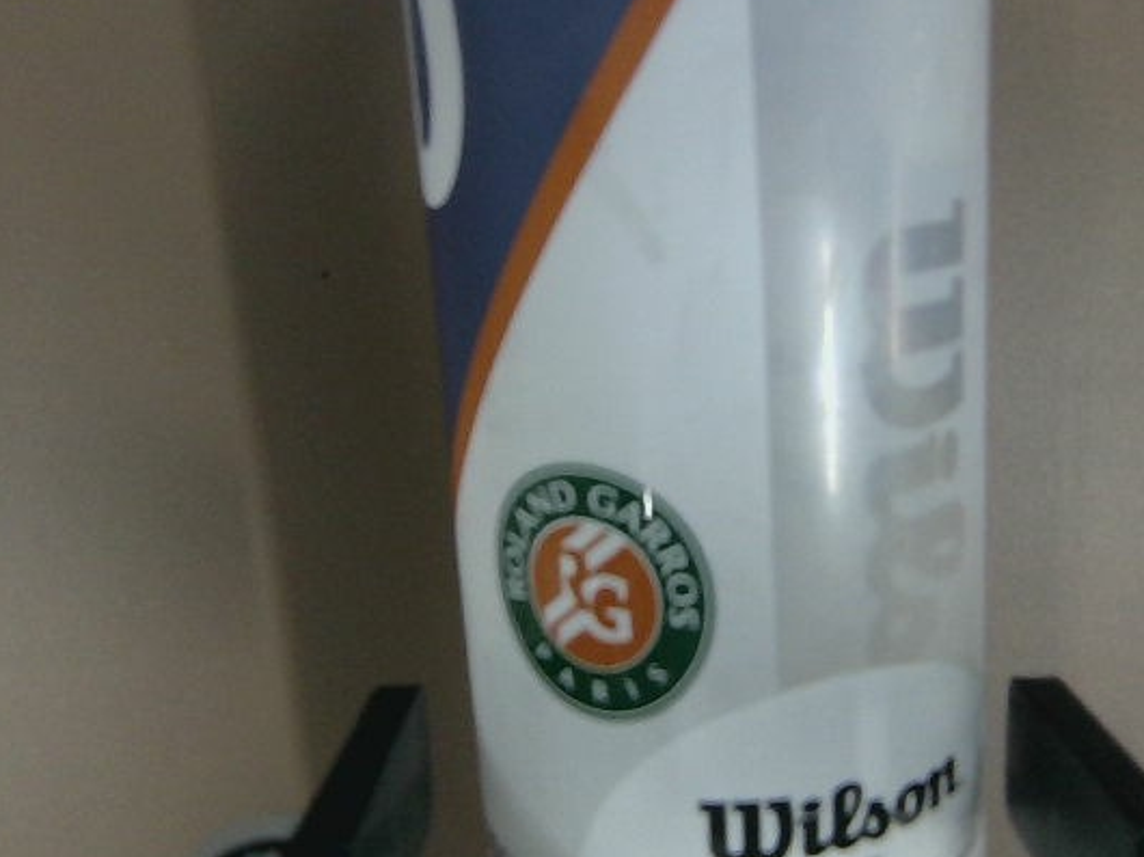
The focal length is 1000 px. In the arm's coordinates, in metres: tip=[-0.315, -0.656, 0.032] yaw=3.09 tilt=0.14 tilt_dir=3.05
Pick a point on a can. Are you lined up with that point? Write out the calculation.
Can: pixel (698, 48)
Where the gripper would land: (680, 639)
Offset right in the image ≈ -0.010 m
Offset up in the image ≈ 0.094 m
Image right, in the arm's axes = (cos(yaw), sin(yaw)) = (cos(3.09), sin(3.09)) = (-0.999, 0.052)
Image up, in the arm's axes = (-sin(yaw), cos(yaw)) = (-0.052, -0.999)
Move = offset right × image right + offset up × image up = -0.010 × (-0.999, 0.052) + 0.094 × (-0.052, -0.999) = (0.005, -0.094) m
Target = tip + move = (-0.315, -0.656) + (0.005, -0.094) = (-0.310, -0.750) m
Distance to move = √(0.005² + (-0.094)²) = 0.094 m
Lined up (within 0.02 m)? 0.094 ≥ 0.02, so no
